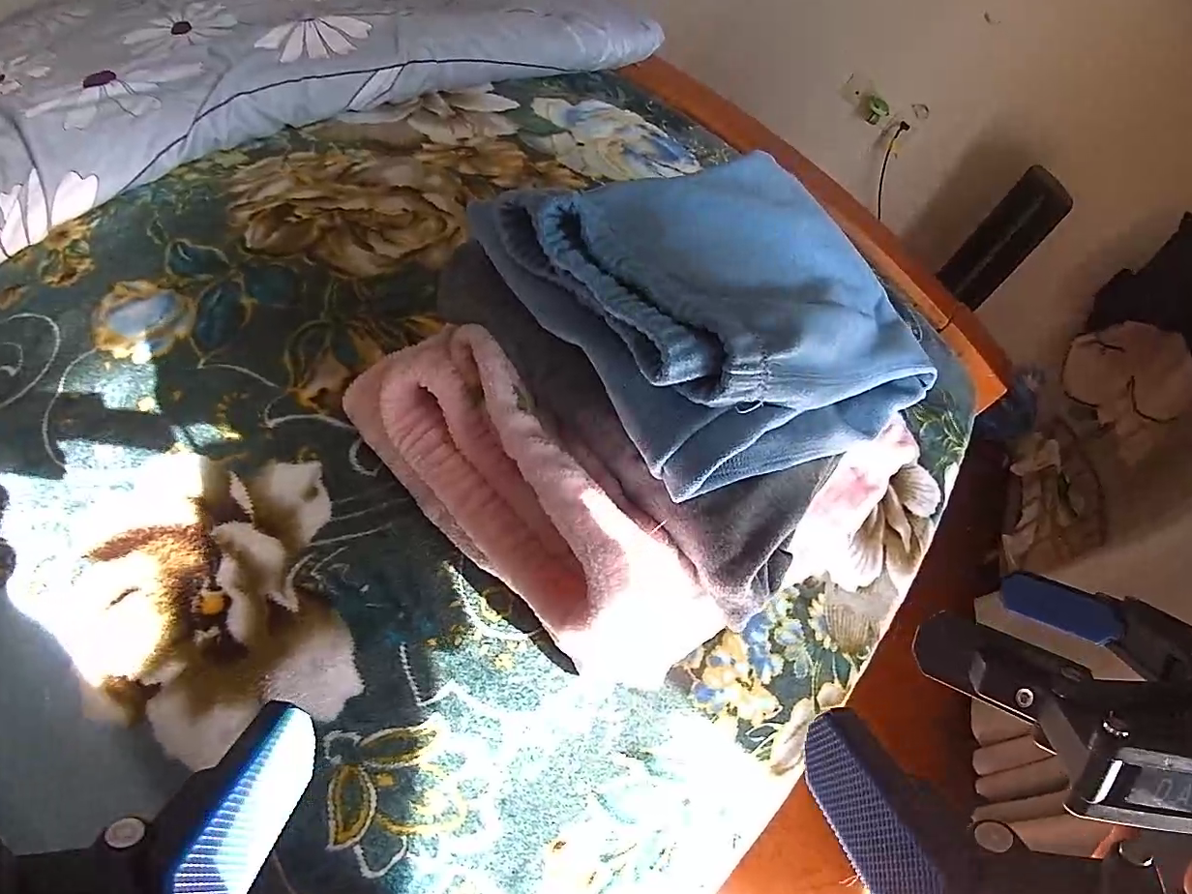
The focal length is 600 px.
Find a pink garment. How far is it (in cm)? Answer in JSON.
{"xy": [535, 510], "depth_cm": 24.5}
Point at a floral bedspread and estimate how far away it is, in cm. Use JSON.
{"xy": [90, 394], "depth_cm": 25.9}
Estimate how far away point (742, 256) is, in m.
0.229
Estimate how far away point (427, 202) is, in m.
0.392
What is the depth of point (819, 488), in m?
0.239
